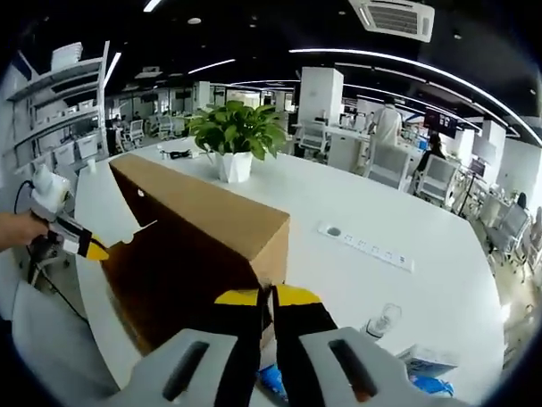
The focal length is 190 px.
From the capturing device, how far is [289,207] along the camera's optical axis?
60.4cm

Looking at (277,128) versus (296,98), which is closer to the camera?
(277,128)

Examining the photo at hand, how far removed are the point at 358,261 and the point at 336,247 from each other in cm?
7.0

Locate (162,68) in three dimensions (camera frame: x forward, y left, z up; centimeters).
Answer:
(418.6, 353.9, 442.5)

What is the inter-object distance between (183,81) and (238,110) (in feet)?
23.64

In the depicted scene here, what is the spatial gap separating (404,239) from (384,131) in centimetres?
223.4

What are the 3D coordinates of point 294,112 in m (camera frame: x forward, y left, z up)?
(5.590, -0.763, 2.972)

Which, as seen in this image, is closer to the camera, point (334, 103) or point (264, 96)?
point (334, 103)

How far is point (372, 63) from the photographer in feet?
10.93

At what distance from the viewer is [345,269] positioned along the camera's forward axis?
1.248 ft

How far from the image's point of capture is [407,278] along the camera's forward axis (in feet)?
1.12

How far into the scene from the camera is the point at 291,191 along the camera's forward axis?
2.324ft

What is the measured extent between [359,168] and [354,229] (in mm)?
3231

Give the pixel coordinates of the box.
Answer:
(205,250)

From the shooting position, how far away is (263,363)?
0.661 feet

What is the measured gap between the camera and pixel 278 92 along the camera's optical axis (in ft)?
18.67

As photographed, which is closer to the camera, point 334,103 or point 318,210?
point 318,210

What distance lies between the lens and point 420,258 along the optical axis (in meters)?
0.40
